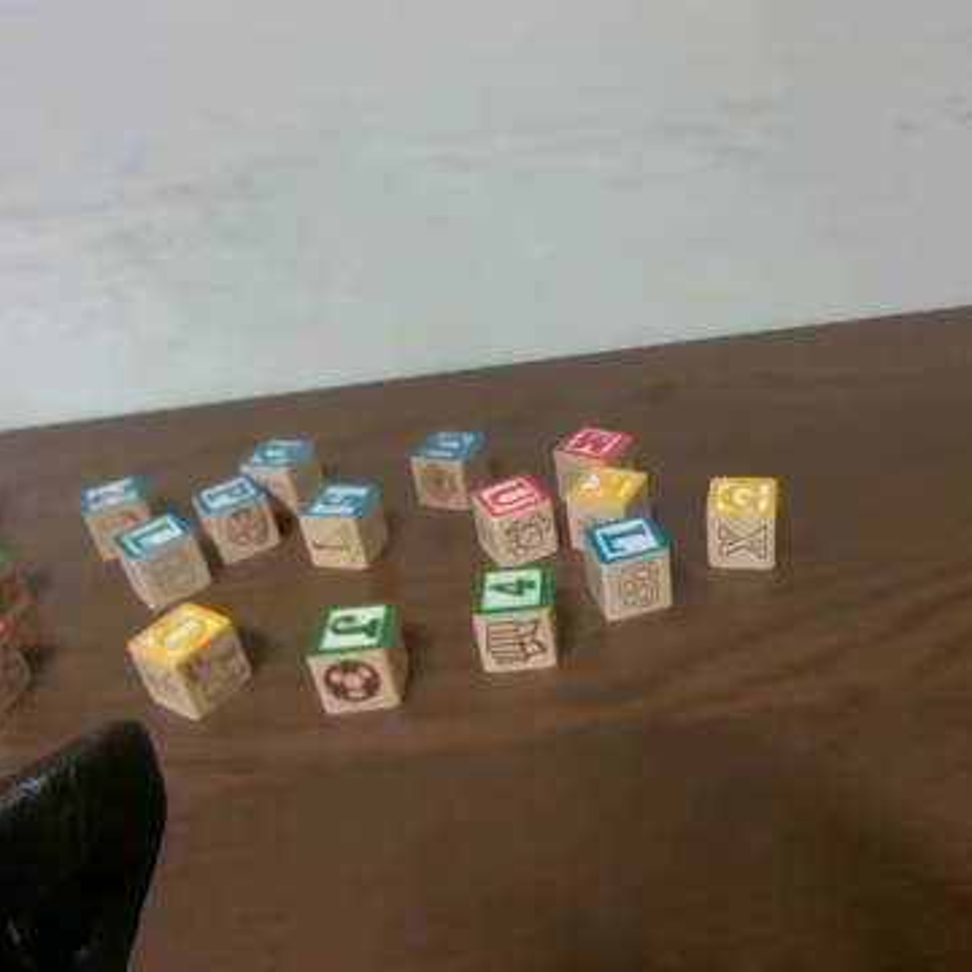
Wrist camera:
In this wrist-cam shot, is the yellow-faced cube at [741, 495] on the left or the right side of the fingers? Return JSON.
Answer:
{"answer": "right"}
How far does the green-faced cube at [511, 595] sit to either side of the jaws? Answer in millimeters. Return JSON. Count left as positive.
Answer:
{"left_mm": 33}
How far away from the viewer does the yellow-faced cube at [741, 495] sit? Answer in millimeters. Return JSON.
Answer:
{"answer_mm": 395}
